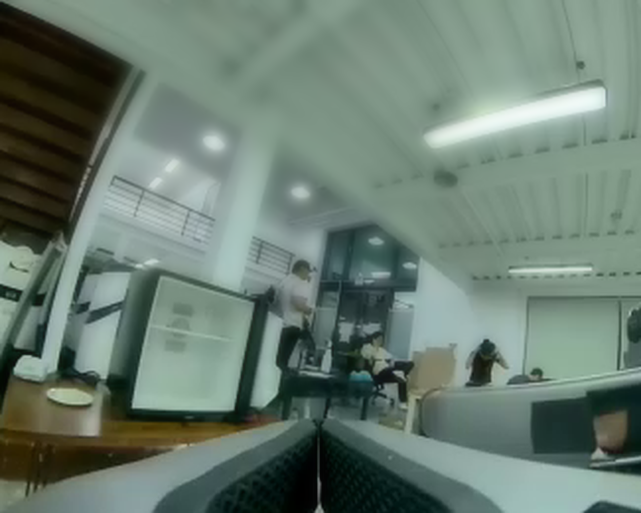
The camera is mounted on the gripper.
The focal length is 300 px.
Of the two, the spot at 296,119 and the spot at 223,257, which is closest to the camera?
the spot at 223,257
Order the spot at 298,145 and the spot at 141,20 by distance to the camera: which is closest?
the spot at 141,20
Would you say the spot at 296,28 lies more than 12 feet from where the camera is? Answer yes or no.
no
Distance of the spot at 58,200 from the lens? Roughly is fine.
10 feet
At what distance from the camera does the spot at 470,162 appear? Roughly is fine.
10 feet
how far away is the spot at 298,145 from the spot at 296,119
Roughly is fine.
1 foot
